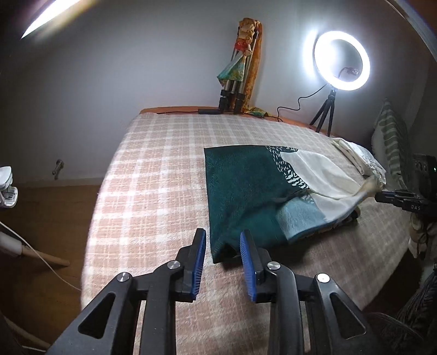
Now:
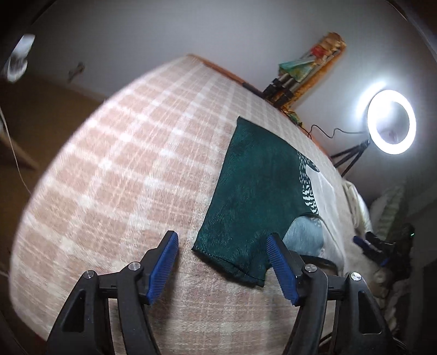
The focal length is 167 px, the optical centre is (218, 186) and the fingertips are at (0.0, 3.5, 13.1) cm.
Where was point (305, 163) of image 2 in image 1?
[279, 151]
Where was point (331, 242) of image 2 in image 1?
[337, 204]
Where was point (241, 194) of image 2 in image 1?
[229, 213]
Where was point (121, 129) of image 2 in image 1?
[121, 209]
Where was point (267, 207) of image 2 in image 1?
[255, 211]
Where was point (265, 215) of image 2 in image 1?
[255, 218]
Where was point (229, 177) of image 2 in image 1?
[215, 204]
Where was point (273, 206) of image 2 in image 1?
[261, 206]
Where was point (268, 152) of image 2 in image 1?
[240, 165]
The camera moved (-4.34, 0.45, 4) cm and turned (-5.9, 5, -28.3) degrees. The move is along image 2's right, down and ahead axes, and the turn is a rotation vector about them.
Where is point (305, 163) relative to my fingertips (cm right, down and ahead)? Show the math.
In image 1: (279, 151)
Lens distortion: too large to triangulate
Estimated depth: about 27.7 cm
Right of the camera: about 16.2 cm
Down from the camera: about -4.4 cm
Offset = (right, down, depth) - fingertips = (16.2, -4.4, 27.7) - (0.0, 3.5, 13.1) = (16.2, -7.9, 14.6) cm
Between the fingers? no
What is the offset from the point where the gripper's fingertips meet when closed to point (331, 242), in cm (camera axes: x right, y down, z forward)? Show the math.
In image 1: (337, 204)
Lens distortion: too large to triangulate
Estimated depth: about 22.8 cm
Right of the camera: about 19.6 cm
Down from the camera: about 9.8 cm
Offset = (right, down, depth) - fingertips = (19.6, 9.8, 22.8) - (0.0, 3.5, 13.1) = (19.6, 6.3, 9.7) cm
Between the fingers? no
